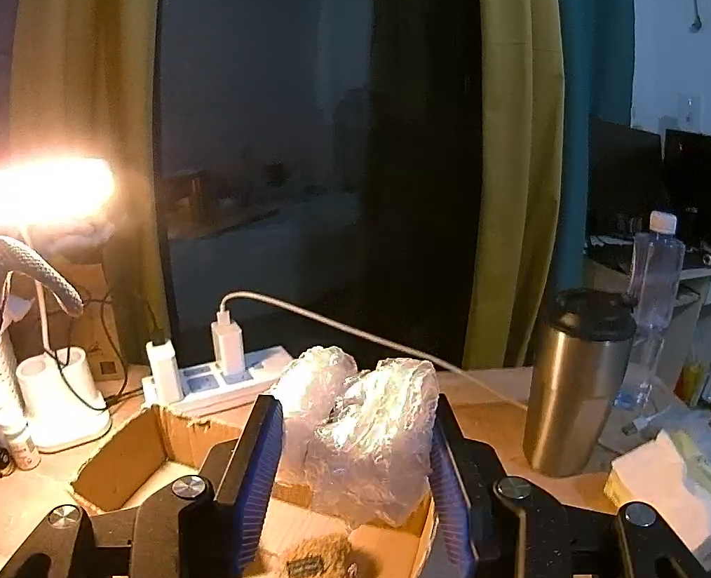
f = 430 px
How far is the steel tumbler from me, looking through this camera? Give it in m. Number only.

0.32

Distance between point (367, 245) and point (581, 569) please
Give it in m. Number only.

0.92

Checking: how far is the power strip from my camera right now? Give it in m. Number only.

0.49

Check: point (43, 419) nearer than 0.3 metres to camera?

No.

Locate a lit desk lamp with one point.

(20, 196)

